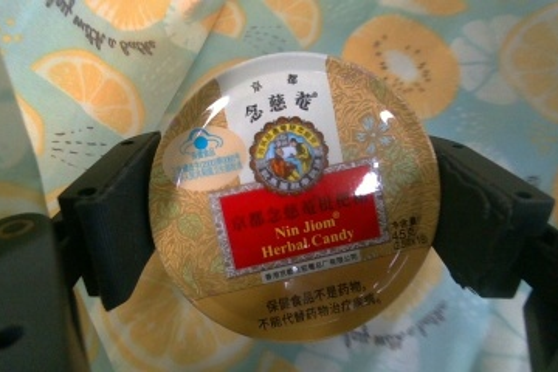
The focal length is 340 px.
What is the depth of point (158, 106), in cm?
13.1
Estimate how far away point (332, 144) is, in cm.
8.1
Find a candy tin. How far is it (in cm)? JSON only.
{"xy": [293, 199], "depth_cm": 8.0}
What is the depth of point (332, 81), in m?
0.081
